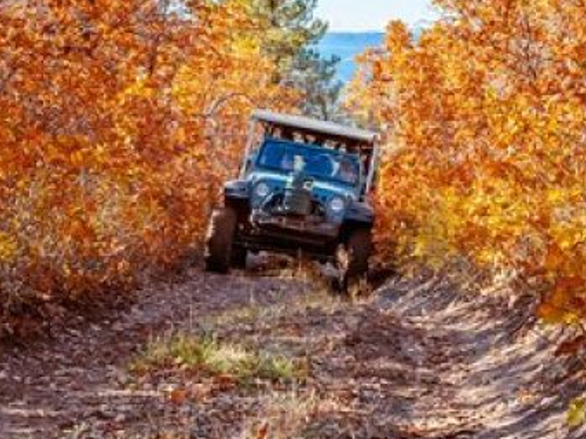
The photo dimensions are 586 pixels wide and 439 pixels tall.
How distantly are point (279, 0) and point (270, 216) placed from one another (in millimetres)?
28157

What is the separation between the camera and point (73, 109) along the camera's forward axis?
9718 mm

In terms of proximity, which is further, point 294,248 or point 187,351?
point 294,248

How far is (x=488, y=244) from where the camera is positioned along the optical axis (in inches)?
466

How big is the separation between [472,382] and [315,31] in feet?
130

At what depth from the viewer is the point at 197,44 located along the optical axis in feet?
59.2

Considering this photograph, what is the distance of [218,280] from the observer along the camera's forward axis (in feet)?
49.6

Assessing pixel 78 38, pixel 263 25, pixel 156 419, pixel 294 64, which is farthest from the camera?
pixel 294 64

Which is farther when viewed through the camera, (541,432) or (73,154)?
(73,154)

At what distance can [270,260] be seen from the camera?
1849 cm

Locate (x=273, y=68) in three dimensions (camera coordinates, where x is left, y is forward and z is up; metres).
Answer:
(0.73, 35.93, 5.84)

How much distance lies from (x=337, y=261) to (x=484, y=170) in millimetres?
4406

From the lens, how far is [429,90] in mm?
16318

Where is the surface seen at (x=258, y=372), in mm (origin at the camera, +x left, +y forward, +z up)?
(268, 7525, -1181)

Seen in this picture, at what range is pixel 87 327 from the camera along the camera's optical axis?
1032 centimetres

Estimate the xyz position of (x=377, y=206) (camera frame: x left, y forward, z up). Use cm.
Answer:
(-181, 2015, 30)

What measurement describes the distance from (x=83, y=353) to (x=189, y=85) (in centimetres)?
1252

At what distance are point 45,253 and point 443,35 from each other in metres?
6.45

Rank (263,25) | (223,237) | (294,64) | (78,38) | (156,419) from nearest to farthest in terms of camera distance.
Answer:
1. (156,419)
2. (78,38)
3. (223,237)
4. (263,25)
5. (294,64)

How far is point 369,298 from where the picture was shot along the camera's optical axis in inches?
583

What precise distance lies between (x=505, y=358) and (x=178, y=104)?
10.2 meters

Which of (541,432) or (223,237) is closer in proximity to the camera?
(541,432)

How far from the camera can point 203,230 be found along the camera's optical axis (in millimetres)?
20453
